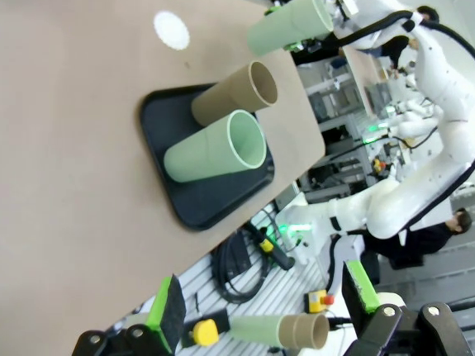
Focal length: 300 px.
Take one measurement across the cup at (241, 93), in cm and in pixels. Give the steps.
Real size ≈ 16.9 cm
Endpoints: (195, 120), (272, 77)
Size in pixels = √((272 − 195)² + (120 − 77)²) = 88 px
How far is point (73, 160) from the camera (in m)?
0.373
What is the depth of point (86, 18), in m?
0.425
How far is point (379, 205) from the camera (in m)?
0.804
